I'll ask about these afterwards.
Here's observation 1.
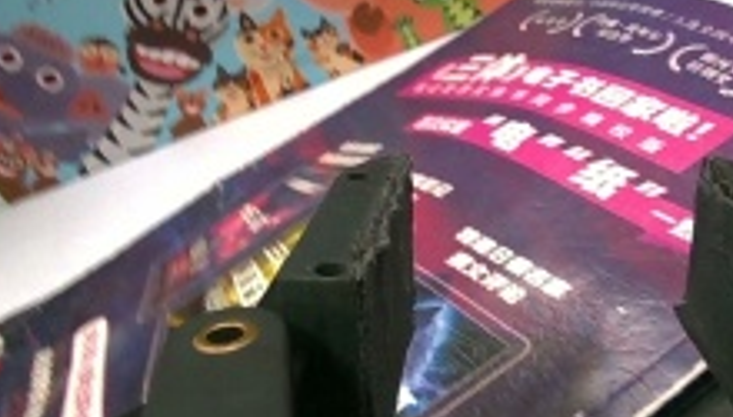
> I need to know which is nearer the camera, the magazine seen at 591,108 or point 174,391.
Going with point 174,391.
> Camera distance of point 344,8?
It's 32.0 centimetres away.
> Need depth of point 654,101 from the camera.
Roughly 18.1 centimetres.
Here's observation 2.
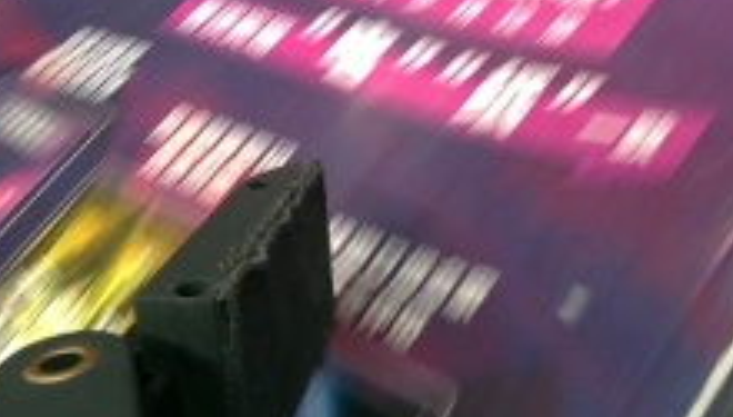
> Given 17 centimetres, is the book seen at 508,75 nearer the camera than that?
Yes
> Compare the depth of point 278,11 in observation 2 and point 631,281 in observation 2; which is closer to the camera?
Point 631,281 in observation 2 is nearer.
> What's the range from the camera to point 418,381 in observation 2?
Roughly 8.4 centimetres from the viewpoint.
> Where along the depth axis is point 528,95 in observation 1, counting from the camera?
20.6 centimetres or so.
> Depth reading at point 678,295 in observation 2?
Approximately 7.5 centimetres.
